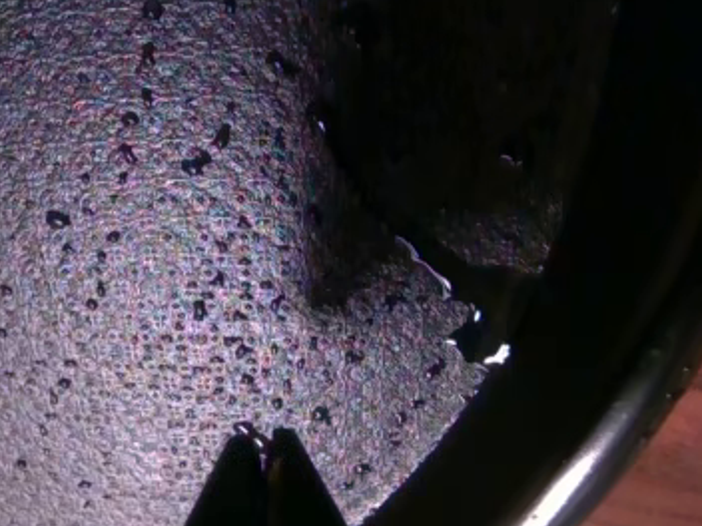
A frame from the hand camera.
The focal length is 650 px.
the surface at 437,395 ↔ the tray floor at 152,232 distance: 6 cm
true distance the surface at 168,397 to the surface at 198,441: 1 cm
the tray floor at 152,232 range from camera: 10 cm
d(the surface at 359,246, the surface at 136,72): 4 cm
greater camera distance (the surface at 210,70, the surface at 437,395): The surface at 437,395
camera depth of the surface at 136,72: 9 cm
the surface at 336,238 distance from viewpoint: 10 cm
